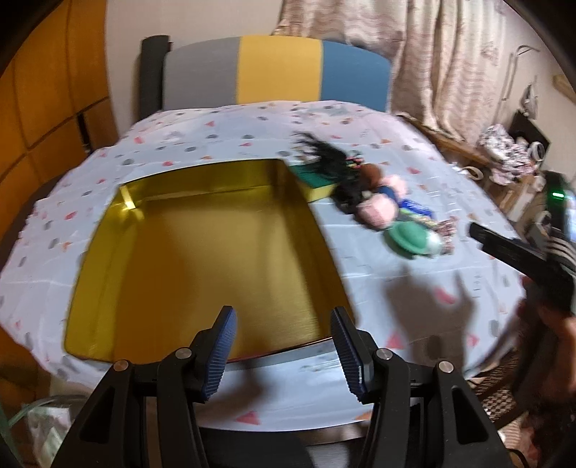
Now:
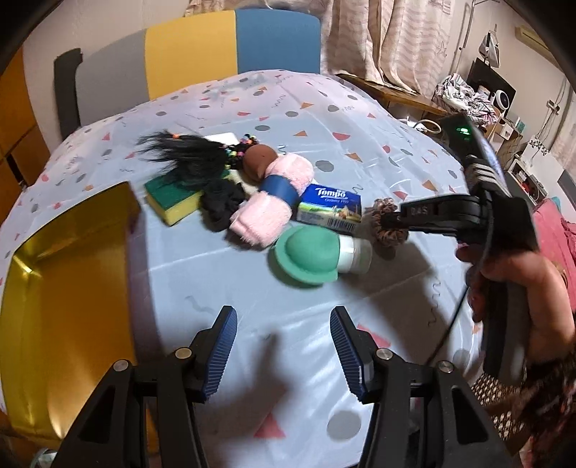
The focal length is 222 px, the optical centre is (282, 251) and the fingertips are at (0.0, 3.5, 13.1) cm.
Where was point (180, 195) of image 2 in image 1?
[323, 182]
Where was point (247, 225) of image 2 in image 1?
[378, 211]
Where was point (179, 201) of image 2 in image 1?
[323, 186]
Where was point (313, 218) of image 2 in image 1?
[406, 219]
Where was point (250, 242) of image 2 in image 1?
[373, 224]
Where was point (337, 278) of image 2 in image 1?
[423, 257]
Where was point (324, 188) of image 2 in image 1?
[413, 202]
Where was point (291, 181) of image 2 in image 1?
[396, 192]
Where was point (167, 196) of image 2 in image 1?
[313, 180]
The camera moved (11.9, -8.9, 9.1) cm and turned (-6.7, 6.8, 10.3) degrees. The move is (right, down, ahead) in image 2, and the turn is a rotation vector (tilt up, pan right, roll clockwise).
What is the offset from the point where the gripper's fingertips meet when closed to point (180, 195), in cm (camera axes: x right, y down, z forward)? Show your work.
In image 1: (323, 182)
Lens distortion: too large to triangulate
Depth by eye ≈ 23.0 cm
Right of the camera ≈ -11.8 cm
Down from the camera ≈ -6.4 cm
From the fingertips = (right, down, depth) − fingertips = (-11.8, -6.4, 23.0) − (0.0, 3.5, 13.1) = (-11.8, -9.9, 9.9) cm
Between the fingers? no
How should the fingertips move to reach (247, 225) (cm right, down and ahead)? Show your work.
In image 1: (378, 211)
Lens distortion: too large to triangulate
Depth by eye ≈ 21.1 cm
Right of the camera ≈ -3.5 cm
Down from the camera ≈ -2.5 cm
From the fingertips = (right, down, depth) − fingertips = (-3.5, -2.5, 21.1) − (0.0, 3.5, 13.1) = (-3.5, -6.0, 8.0) cm
Between the fingers? no
